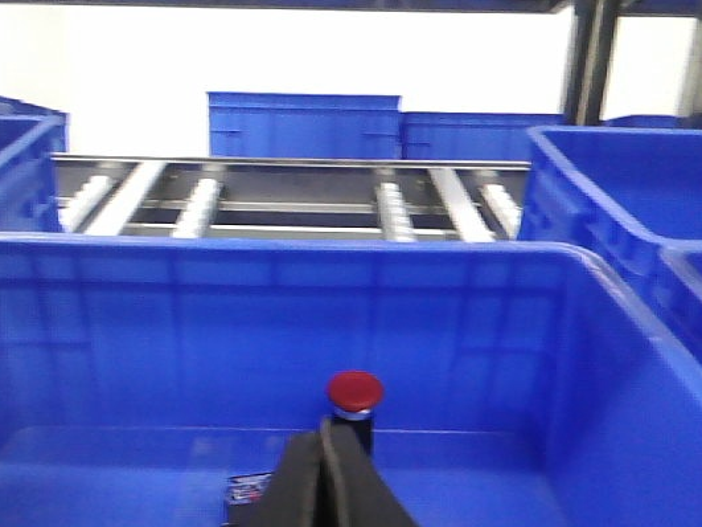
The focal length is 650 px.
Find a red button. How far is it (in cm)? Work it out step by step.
Pixel: (356, 389)
Edge pixels: (327, 391), (382, 391)
Apparent size = 382 − 327 = 55 px
Real size ≈ 3.7 cm
Depth = focal length × real size / apparent size = 650 × 3.7 / 55 = 43.7 cm
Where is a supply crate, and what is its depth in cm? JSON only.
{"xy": [85, 383], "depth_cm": 48.9}
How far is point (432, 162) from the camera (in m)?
1.082
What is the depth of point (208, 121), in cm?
142.2
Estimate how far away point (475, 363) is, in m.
0.478
